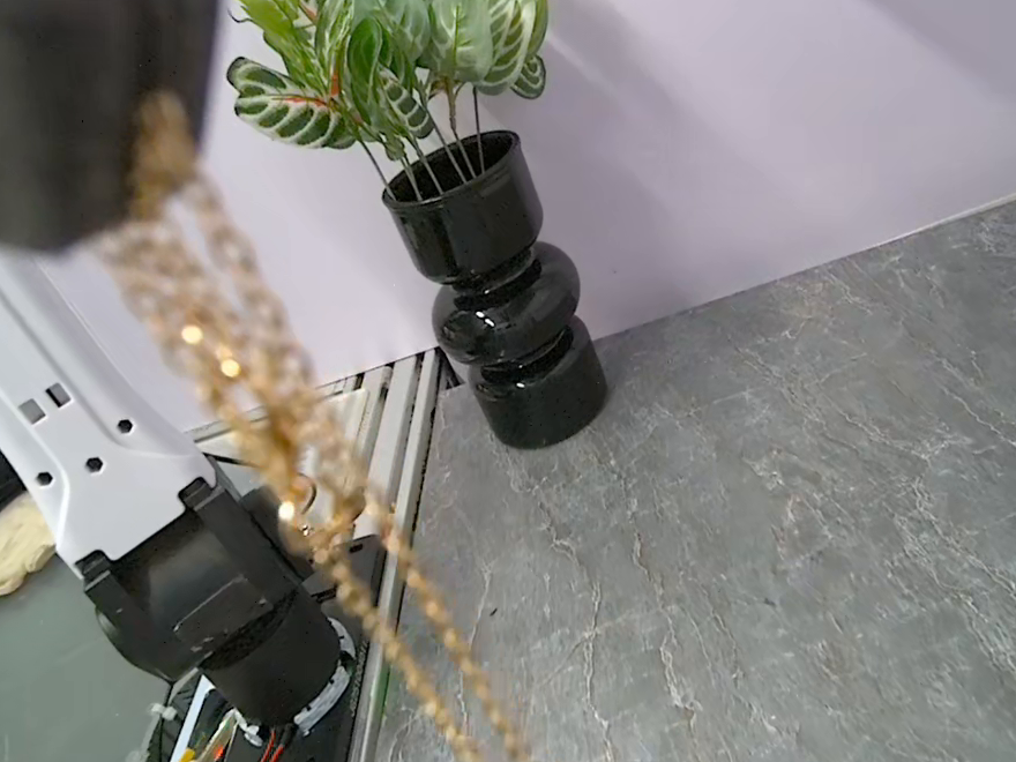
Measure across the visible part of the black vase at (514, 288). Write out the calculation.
Actual span: about 9.6 cm
Edges: (434, 321), (574, 265)
Span in pixels = sqrt((574 - 434)^2 + (321 - 265)^2) = 151 px
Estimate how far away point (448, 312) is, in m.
0.502
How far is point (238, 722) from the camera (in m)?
0.409
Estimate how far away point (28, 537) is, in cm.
65.6
